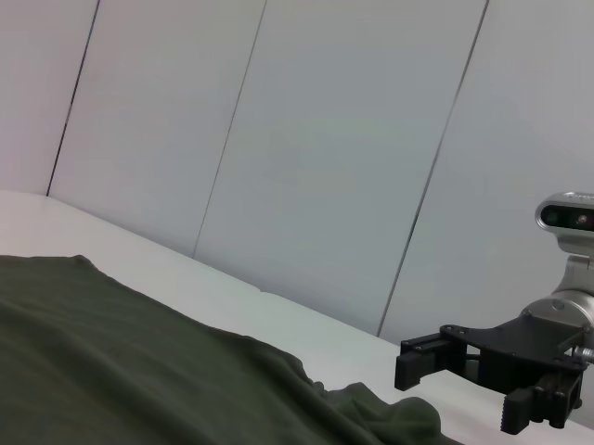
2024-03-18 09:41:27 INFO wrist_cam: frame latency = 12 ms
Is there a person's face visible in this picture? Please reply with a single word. No
For this image, determine the depth of the point seen at x=140, y=362. A rough figure will do. Roughly 49 cm.
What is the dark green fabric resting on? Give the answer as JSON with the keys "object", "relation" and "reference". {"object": "dark green fabric", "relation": "on", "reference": "white surface"}
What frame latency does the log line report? The log line reports a frame latency of 12 ms.
Need the camera-distance difference: the point at x=111, y=102 minus the point at x=383, y=230. A rough figure will do. Roughly 25 cm.
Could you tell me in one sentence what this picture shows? A dark green piece of fabric is spread over a white surface in front of pale wall panels, with a black gripper and a silver camera-like device at the right.
